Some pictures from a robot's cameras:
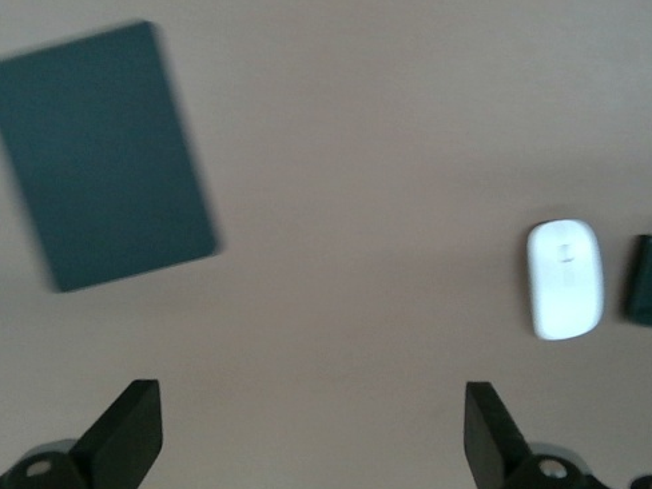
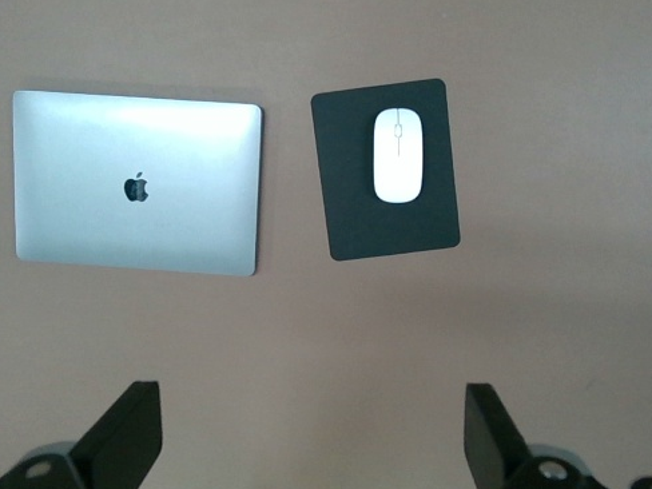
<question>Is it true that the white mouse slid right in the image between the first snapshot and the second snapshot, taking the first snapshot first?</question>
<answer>No.</answer>
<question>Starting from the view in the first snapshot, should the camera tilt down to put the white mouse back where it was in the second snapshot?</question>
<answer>Yes.</answer>
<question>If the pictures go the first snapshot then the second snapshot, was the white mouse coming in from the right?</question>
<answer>Yes.</answer>
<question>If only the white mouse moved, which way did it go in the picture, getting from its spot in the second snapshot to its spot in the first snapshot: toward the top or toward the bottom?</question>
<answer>Toward the bottom.</answer>
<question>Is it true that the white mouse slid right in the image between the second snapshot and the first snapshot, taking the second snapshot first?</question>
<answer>Yes.</answer>
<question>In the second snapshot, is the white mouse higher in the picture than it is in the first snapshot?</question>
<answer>Yes.</answer>
